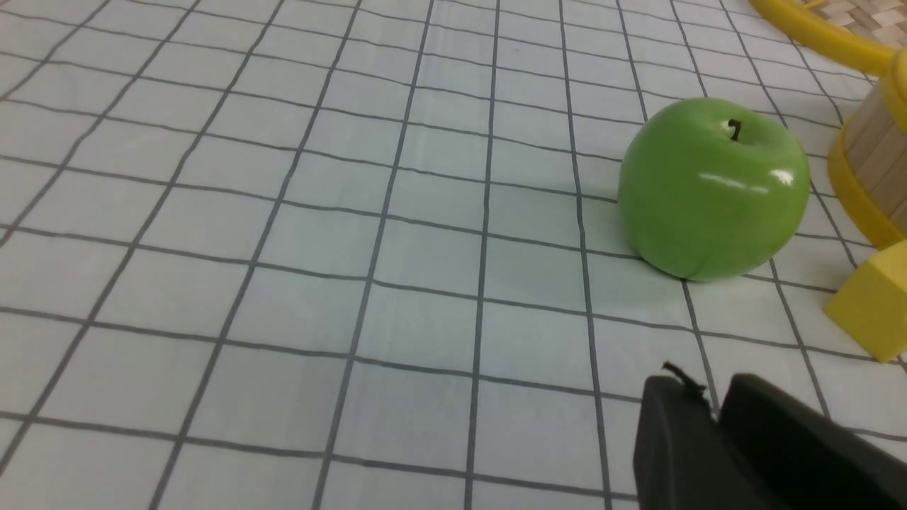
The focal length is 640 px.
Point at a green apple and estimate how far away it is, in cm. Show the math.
Position in the image: (713, 190)
Edge pixels: (624, 156), (796, 227)
Size in pixels = sqrt((796 - 624)^2 + (227 - 156)^2) = 186 px
Actual size: about 7.7 cm
Depth = focal length * actual size / size in pixels = 640 * 7.7 / 186 = 26.5 cm
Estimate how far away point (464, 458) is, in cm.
22.0
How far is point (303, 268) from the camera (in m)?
0.270
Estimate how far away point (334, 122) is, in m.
0.347
